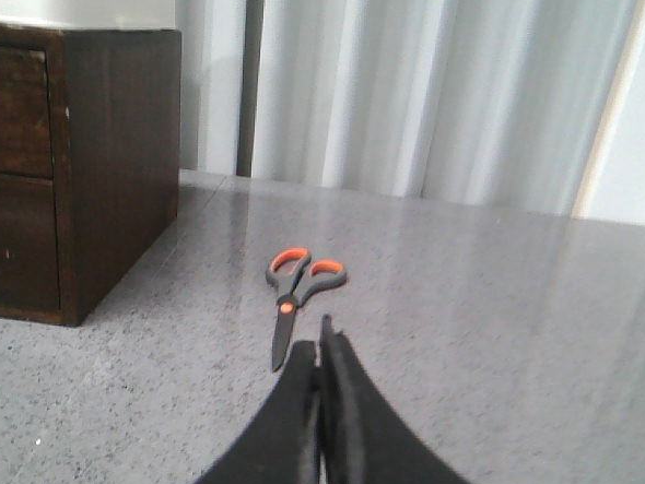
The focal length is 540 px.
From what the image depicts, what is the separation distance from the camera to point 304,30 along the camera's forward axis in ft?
2.462

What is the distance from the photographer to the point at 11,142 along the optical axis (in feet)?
1.152

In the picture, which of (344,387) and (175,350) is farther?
(175,350)

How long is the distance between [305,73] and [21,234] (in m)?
0.499

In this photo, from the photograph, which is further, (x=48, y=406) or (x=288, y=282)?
(x=288, y=282)

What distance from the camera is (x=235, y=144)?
31.88 inches

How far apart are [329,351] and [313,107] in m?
0.718

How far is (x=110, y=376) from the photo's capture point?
364 mm

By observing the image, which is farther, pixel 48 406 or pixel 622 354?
pixel 622 354

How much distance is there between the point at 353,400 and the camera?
3.40 inches

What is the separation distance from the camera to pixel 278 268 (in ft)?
1.778

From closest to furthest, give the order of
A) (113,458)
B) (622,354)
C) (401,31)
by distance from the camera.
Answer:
(113,458)
(622,354)
(401,31)

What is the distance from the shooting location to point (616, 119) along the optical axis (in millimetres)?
772

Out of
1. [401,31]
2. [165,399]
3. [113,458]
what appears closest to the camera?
[113,458]

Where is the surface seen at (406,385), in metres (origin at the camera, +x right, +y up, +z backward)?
(0.061, -0.104, -0.394)

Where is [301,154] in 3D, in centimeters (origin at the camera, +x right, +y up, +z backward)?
(-3.3, 13.4, -81.9)

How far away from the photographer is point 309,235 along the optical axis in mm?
640

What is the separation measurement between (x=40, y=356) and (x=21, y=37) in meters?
0.209

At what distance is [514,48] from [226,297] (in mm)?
542

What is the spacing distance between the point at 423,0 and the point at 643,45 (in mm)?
300

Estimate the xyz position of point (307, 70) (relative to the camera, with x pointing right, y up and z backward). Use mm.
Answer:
(-21, 247, -770)

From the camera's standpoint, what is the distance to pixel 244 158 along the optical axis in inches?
32.55

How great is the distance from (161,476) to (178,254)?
0.285 metres
